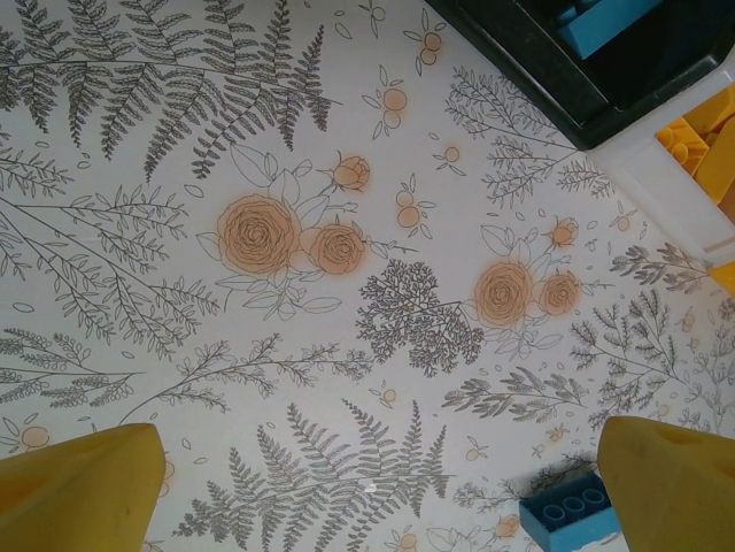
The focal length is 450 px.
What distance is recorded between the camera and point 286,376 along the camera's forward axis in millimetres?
238

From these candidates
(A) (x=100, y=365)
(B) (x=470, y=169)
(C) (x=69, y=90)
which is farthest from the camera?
(B) (x=470, y=169)

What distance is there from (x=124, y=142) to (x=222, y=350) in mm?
107

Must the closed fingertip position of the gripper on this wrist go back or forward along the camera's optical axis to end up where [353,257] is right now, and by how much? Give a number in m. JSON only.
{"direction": "forward", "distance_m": 0.145}

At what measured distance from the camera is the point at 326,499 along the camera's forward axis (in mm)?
257

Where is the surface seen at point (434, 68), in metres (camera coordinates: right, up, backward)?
(0.034, 0.110, -0.237)

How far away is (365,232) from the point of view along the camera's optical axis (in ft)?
0.785

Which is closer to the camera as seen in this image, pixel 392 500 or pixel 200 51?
pixel 200 51

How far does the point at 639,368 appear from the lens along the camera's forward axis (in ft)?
1.035

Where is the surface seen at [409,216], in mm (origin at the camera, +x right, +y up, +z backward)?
(21, 33, -245)

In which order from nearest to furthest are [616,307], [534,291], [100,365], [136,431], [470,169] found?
[136,431]
[100,365]
[470,169]
[534,291]
[616,307]

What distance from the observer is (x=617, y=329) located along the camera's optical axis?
11.94 inches

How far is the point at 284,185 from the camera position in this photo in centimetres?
22.3

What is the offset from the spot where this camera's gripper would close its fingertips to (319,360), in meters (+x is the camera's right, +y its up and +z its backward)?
(-0.030, -0.011, -0.149)

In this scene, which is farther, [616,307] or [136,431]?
[616,307]

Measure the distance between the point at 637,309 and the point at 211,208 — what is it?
0.925ft

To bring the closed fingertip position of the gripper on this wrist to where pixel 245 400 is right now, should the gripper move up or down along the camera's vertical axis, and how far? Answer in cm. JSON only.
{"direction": "down", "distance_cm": 3.0}

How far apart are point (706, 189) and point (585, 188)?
69 mm

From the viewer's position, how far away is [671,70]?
0.673ft

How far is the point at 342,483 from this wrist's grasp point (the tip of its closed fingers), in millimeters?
186

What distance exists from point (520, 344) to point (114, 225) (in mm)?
235

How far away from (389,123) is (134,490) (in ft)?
0.655

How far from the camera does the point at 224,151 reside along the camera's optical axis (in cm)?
21.2

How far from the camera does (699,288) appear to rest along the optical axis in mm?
321

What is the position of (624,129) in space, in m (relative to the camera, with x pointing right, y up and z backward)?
(0.128, 0.074, -0.224)

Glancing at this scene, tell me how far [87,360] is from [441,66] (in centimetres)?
23.0
